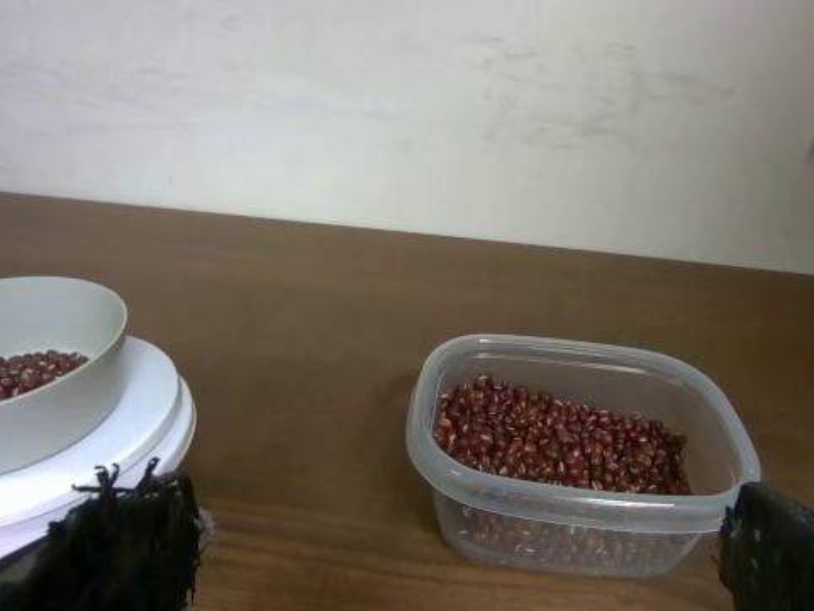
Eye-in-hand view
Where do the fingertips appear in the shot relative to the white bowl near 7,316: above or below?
In the shot, the fingertips are below the white bowl near 7,316.
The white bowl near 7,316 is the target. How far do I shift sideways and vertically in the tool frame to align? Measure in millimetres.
It's 257 millimetres left and 60 millimetres down.
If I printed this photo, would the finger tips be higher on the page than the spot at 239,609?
Yes.
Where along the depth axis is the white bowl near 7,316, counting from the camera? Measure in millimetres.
It's 302 millimetres away.
